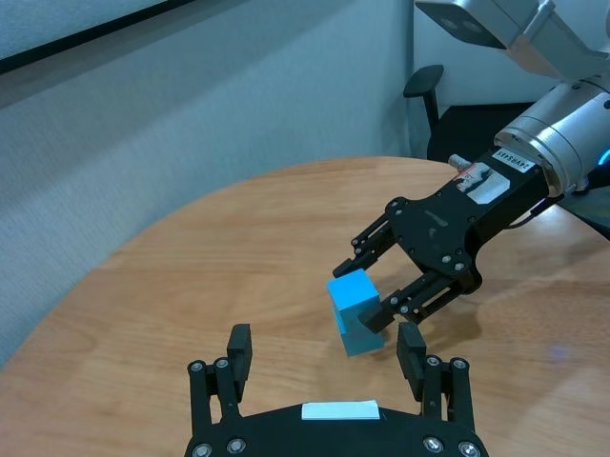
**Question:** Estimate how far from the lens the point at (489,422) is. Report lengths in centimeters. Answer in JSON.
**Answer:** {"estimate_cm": 23.1}

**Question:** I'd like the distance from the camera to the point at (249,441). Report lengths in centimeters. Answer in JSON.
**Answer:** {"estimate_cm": 10.5}

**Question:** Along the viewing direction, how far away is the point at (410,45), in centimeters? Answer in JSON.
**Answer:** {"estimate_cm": 130.1}

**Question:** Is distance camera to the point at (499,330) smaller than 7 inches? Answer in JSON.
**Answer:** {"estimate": false}

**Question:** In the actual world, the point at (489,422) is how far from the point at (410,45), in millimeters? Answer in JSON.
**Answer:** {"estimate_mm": 1348}

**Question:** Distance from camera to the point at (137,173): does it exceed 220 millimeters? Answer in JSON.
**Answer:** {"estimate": true}

